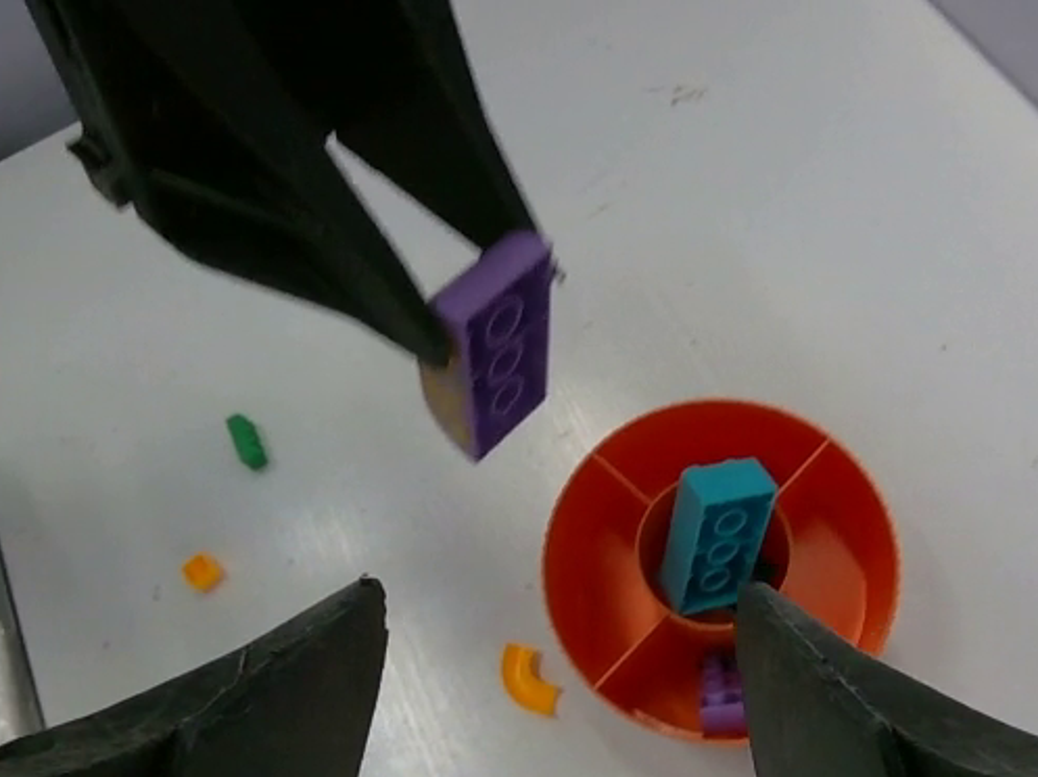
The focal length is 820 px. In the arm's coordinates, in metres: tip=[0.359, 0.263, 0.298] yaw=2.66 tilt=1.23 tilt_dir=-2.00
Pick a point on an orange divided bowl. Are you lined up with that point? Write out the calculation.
Orange divided bowl: at (828, 554)
Spot straight below the gripper: (649, 714)
Gap right in the image: about 0.086 m
Gap up in the image: about 0.081 m
Image right, in the arm's axes = (cos(yaw), sin(yaw)) = (cos(2.66), sin(2.66)) = (-0.886, 0.463)
Image up, in the arm's axes = (-sin(yaw), cos(yaw)) = (-0.463, -0.886)
Move = gap right * image right + gap up * image up = 0.086 * (-0.886, 0.463) + 0.081 * (-0.463, -0.886) = (-0.114, -0.032) m
New position = tip + move = (0.359, 0.263) + (-0.114, -0.032) = (0.245, 0.231) m
Distance to move = sqrt((-0.114)^2 + (-0.032)^2) = 0.118 m
Lined up (within 0.02 m)? 0.118 >= 0.02, so no
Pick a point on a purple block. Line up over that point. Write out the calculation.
Purple block: at (493, 308)
Spot straight below the gripper: (649, 714)
Gap right in the image: about -0.019 m
Gap up in the image: about 0.073 m
Image right, in the arm's axes = (cos(yaw), sin(yaw)) = (cos(2.66), sin(2.66)) = (-0.886, 0.463)
Image up, in the arm's axes = (-sin(yaw), cos(yaw)) = (-0.463, -0.886)
Move = gap right * image right + gap up * image up = -0.019 * (-0.886, 0.463) + 0.073 * (-0.463, -0.886) = (-0.017, -0.073) m
New position = tip + move = (0.359, 0.263) + (-0.017, -0.073) = (0.342, 0.190) m
Distance to move = sqrt((-0.017)^2 + (-0.073)^2) = 0.075 m
Lined up before moving (within 0.02 m)? 0.075 >= 0.02, so no
